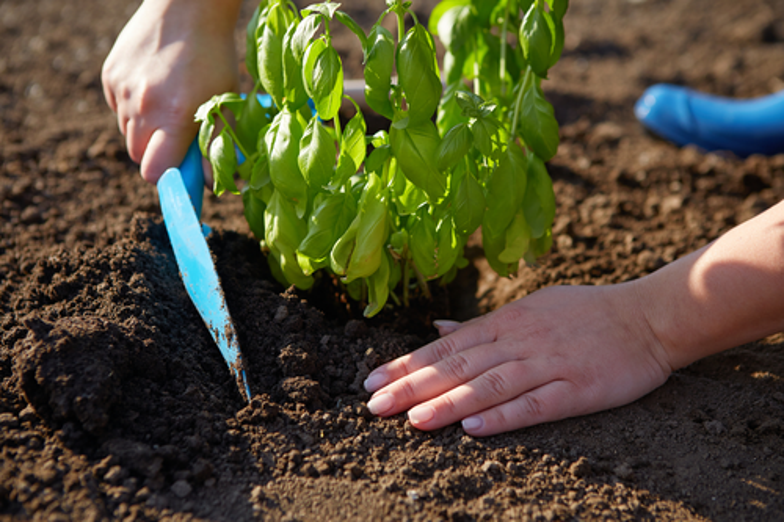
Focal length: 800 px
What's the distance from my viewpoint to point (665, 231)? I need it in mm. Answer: I'd say 650 mm.
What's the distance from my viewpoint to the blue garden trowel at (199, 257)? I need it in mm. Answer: I'd say 480 mm.
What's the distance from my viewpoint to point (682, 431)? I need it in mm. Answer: I'd say 457 mm.
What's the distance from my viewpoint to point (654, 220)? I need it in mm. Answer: I'd say 670 mm.
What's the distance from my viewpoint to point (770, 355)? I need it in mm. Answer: I'd say 517 mm.
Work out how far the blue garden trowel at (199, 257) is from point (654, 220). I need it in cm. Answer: Roughly 38.5 cm.
